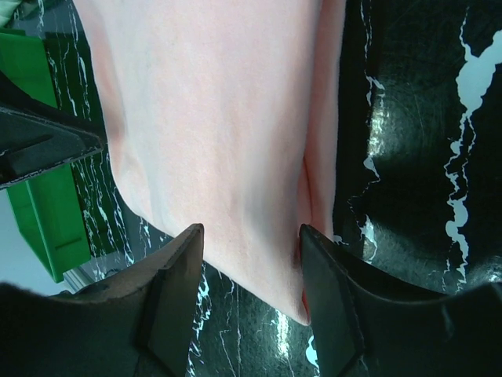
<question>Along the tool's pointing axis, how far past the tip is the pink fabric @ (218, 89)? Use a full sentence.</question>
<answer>The remaining forward travel before the fingers are even with the pink fabric is 2.9 inches.</answer>
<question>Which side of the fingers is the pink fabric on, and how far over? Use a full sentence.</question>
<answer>Compared with the fingertips, the pink fabric sits off to the side by 0.7 inches to the left.</answer>
